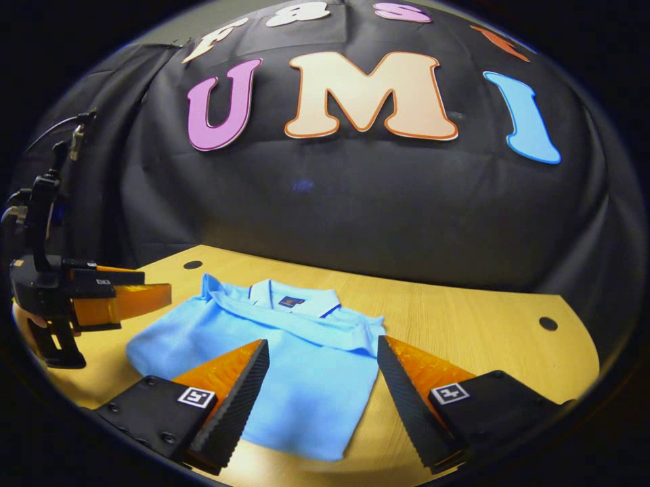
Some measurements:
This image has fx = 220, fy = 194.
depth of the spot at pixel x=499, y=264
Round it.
38 centimeters
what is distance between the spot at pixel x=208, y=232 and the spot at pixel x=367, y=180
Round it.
50 centimeters
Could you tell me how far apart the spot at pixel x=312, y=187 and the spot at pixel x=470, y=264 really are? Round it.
41 centimeters
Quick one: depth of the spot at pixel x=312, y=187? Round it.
46 centimeters
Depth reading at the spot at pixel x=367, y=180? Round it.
42 centimeters
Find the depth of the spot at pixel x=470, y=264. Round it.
41 centimeters
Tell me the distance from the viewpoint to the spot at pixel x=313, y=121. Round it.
40 centimeters
